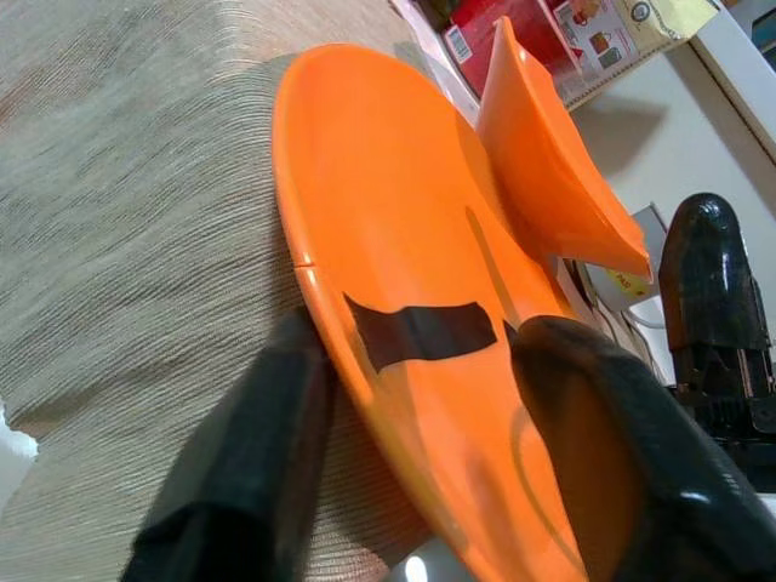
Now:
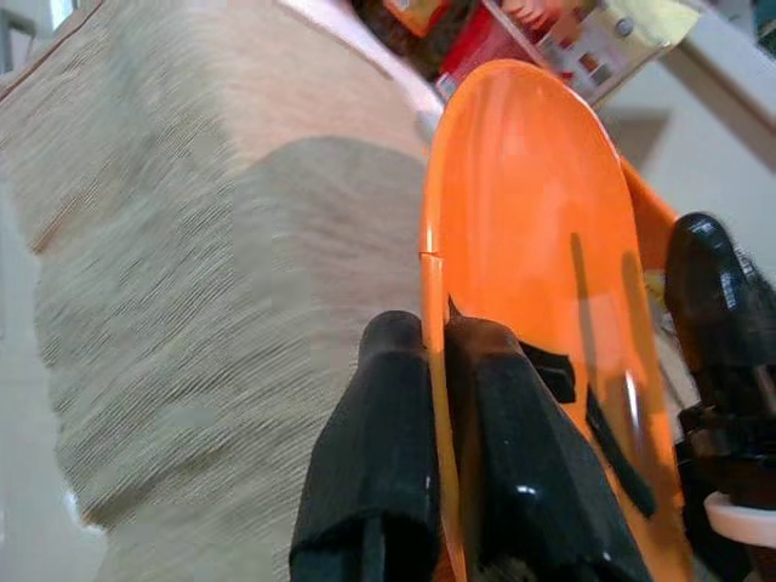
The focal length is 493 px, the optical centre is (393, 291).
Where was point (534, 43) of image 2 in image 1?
[551, 8]
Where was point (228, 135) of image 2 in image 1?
[225, 22]
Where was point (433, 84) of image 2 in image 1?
[441, 35]
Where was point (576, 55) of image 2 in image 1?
[589, 32]
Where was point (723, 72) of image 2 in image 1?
[725, 76]
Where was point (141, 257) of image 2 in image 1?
[108, 146]
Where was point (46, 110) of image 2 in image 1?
out of view
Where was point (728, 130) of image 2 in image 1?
[719, 136]
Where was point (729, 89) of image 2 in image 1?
[727, 95]
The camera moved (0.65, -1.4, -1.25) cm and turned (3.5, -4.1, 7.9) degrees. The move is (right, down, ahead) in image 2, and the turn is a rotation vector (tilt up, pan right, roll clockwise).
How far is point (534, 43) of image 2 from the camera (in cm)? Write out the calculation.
In image 1: (551, 8)
Lens distortion: small
With the camera's turn undone = (551, 8) rotated by (-3.5, 4.1, -7.9) degrees = (546, 20)
Shift in y = 20 − 43 = -23 px
Pixels from centre = 20 − 291 = -271 px
Depth = (focal length × move down − pixels from centre × move ahead) ÷ shift = (493 × (-1.4) − (-271) × (-1.25)) ÷ (-23) = (-690.2 − 338.75) ÷ (-23) = -1028.95 ÷ (-23) = 44.7 cm
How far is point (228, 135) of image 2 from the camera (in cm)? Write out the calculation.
In image 1: (225, 22)
Lens distortion: small
With the camera's turn undone = (225, 22) rotated by (-3.5, 4.1, -7.9) degrees = (236, 87)
Shift in y = 87 − 135 = -48 px
Pixels from centre = 87 − 291 = -204 px
Depth = (focal length × move down − pixels from centre × move ahead) ÷ shift = (493 × (-1.4) − (-204) × (-1.25)) ÷ (-48) = (-690.2 − 255) ÷ (-48) = -945.2 ÷ (-48) = 19.7 cm
